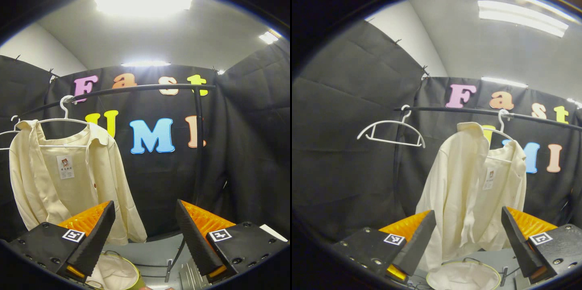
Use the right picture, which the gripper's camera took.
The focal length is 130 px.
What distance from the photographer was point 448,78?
1.519 metres

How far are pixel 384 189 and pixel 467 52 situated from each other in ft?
9.681

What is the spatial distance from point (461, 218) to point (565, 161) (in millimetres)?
1323

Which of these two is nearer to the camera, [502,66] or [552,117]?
[552,117]

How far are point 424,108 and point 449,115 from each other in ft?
2.468

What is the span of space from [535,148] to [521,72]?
2.164m

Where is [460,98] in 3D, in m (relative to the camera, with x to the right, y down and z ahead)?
(0.257, -0.621, 1.400)

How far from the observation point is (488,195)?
462mm

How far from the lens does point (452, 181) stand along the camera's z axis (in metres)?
0.361

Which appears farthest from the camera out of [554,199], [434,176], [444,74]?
[444,74]

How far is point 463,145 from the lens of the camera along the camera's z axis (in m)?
0.379

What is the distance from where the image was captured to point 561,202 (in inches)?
29.76

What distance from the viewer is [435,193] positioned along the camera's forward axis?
325 millimetres

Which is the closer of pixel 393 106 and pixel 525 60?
pixel 393 106

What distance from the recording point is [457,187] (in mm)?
356

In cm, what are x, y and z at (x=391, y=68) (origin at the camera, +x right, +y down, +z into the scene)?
(-56.4, -92.0, 110.0)

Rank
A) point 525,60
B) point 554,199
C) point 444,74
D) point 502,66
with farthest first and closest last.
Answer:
point 444,74, point 502,66, point 525,60, point 554,199

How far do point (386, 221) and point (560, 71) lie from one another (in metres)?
3.855

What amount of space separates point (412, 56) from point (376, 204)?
2202 millimetres

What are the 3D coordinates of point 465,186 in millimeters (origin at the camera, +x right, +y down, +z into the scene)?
(81, 142, 367)

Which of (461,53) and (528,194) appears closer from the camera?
(528,194)

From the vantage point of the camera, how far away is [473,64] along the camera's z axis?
2.257m

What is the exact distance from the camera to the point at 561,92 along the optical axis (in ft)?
5.655
